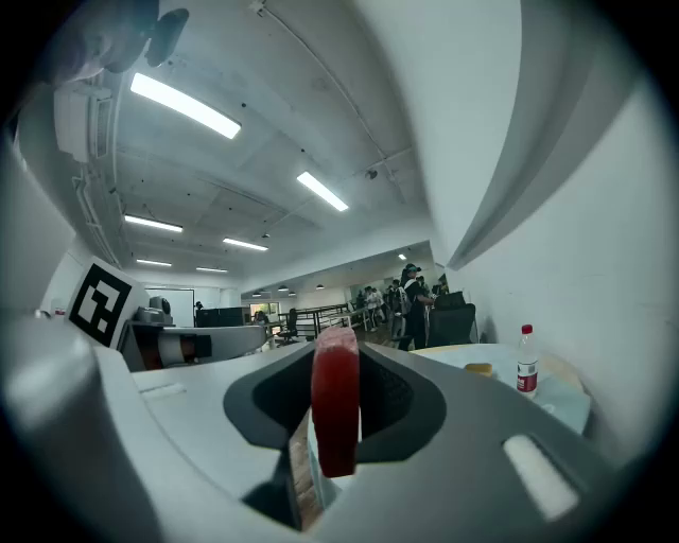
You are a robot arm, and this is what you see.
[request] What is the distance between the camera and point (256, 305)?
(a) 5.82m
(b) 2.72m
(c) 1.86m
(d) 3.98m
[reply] a
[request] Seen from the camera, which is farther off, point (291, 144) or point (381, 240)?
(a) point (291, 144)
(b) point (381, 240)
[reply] b
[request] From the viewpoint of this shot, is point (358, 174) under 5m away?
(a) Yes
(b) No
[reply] a
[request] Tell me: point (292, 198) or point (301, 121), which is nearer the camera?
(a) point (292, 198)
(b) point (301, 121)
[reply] b
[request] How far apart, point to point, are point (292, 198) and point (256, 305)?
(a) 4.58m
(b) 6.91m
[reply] a
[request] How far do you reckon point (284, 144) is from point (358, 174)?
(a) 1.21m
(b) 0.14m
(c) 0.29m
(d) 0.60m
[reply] a
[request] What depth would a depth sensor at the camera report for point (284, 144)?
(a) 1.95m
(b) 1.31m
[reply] a
